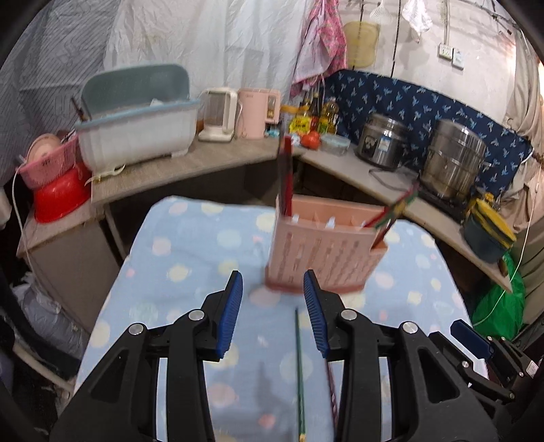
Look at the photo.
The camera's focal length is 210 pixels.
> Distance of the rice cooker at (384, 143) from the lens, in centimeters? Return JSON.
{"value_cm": 84.3}
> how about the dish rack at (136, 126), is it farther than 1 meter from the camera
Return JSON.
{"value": false}
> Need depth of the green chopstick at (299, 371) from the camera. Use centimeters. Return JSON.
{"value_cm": 22.7}
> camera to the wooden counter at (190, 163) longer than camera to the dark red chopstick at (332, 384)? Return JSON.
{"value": true}
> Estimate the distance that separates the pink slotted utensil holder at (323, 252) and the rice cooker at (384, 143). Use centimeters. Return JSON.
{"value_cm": 83.8}
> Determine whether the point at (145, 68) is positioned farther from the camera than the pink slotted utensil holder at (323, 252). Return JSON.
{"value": true}
